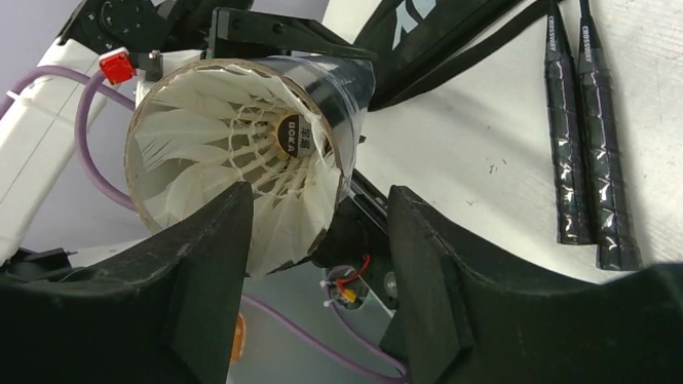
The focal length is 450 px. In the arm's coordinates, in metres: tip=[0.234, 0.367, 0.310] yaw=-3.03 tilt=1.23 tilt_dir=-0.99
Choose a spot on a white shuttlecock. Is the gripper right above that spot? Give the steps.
White shuttlecock: at (229, 143)
Going straight down, the gripper lands at: (318, 191)
Gap right in the image ≈ -0.038 m
Gap up in the image ≈ 0.019 m
Image right, in the arm's axes = (cos(yaw), sin(yaw)) = (cos(-3.03), sin(-3.03)) = (-0.994, -0.111)
Image up, in the arm's axes = (-sin(yaw), cos(yaw)) = (0.111, -0.994)
Move = gap right * image right + gap up * image up = -0.038 * (-0.994, -0.111) + 0.019 * (0.111, -0.994) = (0.040, -0.015) m
Goal = tip + move = (0.234, 0.367) + (0.040, -0.015) = (0.274, 0.352) m
Length of the move = sqrt(0.040^2 + (-0.015)^2) = 0.043 m
Lined up (within 0.02 m)? 0.043 >= 0.02, so no
